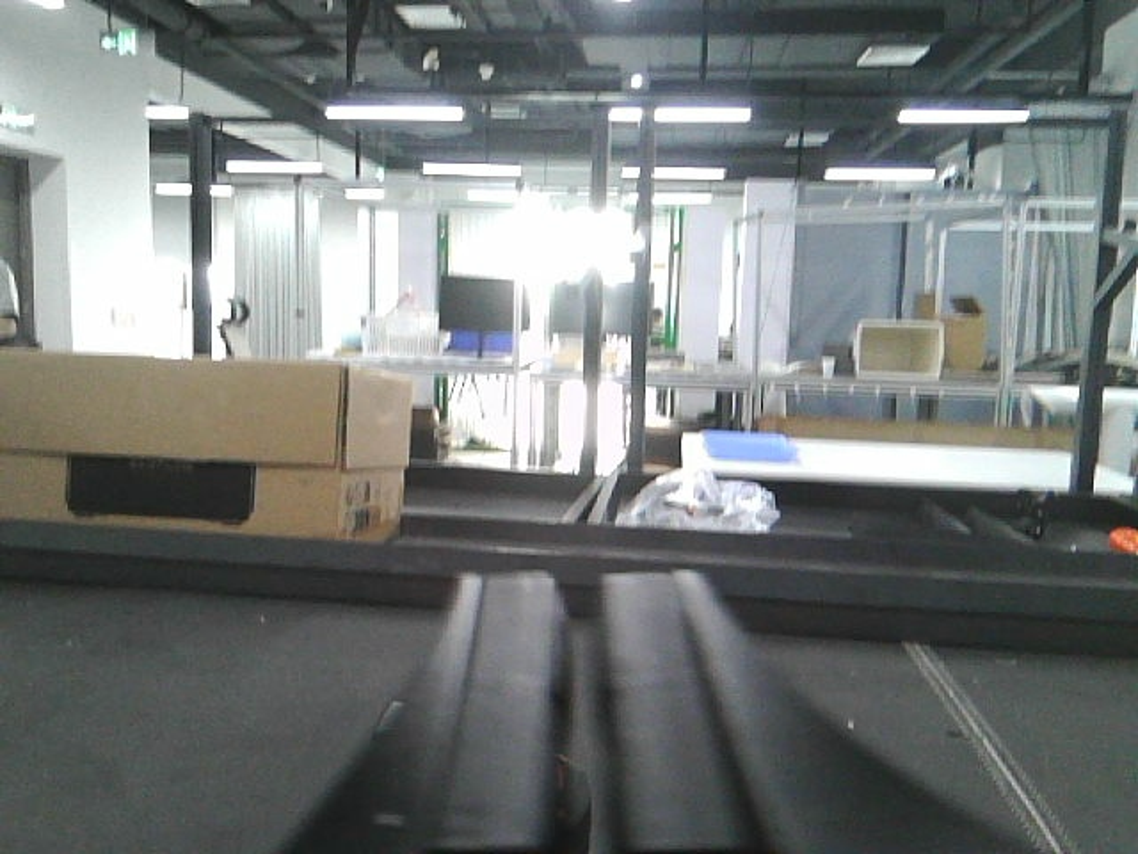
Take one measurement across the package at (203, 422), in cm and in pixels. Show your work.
Real size ≈ 21.8 cm
Endpoints: (200, 529), (206, 360)
Size in the image = √((206 - 200)² + (529 - 360)²) = 169 px
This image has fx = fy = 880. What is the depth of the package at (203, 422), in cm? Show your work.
Depth = focal length × real size / size in the image = 880 × 21.8 / 169 = 113.5 cm
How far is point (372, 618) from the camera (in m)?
1.048
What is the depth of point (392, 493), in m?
1.311
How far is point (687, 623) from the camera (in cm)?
9.4
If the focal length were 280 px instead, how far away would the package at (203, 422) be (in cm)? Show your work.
Depth = focal length × real size / size in the image = 280 × 21.8 / 169 = 36.1 cm
